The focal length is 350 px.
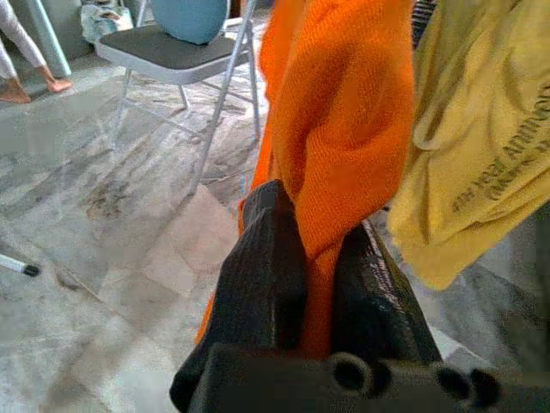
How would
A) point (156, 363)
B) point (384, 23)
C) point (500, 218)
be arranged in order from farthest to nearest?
point (156, 363) > point (500, 218) > point (384, 23)

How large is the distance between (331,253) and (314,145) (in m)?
0.020

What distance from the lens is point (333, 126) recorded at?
63 mm

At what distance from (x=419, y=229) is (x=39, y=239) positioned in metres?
1.017

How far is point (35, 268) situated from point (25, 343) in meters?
0.201

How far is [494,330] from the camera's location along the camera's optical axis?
3.096 ft

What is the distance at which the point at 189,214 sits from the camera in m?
1.129

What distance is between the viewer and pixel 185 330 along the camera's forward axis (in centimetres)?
86.4

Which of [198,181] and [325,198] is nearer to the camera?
[325,198]

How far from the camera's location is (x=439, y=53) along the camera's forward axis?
2.014 feet

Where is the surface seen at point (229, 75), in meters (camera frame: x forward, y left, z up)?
(1.074, 0.146, 0.397)

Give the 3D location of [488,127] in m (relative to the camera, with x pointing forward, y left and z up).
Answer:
(0.540, -0.328, 0.119)

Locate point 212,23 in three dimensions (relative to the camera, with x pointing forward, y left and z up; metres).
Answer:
(1.053, 0.193, 0.546)

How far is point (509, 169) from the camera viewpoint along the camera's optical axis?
20.71 inches

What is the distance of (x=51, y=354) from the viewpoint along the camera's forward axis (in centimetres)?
79.8

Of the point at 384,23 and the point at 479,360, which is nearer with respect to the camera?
the point at 384,23

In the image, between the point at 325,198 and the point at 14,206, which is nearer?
the point at 325,198

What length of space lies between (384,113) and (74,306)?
1.010 metres

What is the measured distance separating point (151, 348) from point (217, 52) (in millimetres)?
850

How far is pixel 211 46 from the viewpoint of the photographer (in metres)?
1.095

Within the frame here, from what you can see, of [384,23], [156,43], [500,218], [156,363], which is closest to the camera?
[384,23]

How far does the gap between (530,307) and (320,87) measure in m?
1.233

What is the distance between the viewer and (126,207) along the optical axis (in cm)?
112.2
